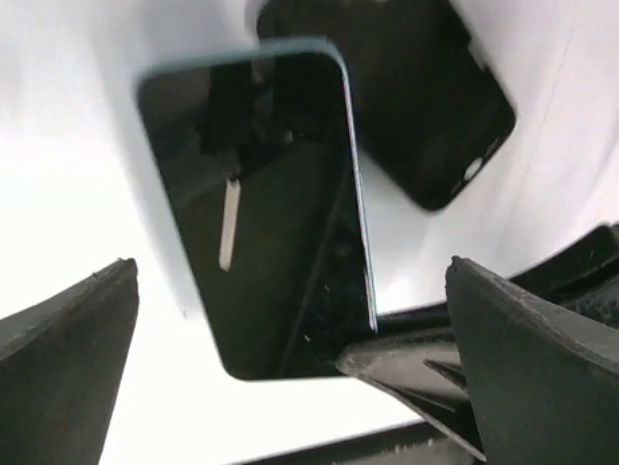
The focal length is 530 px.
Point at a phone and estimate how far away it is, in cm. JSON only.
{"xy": [250, 131], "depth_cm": 18.1}
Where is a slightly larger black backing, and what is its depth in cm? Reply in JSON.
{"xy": [435, 114], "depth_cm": 26.8}
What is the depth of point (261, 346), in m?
0.23
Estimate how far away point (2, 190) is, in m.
0.20
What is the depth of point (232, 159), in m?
0.19
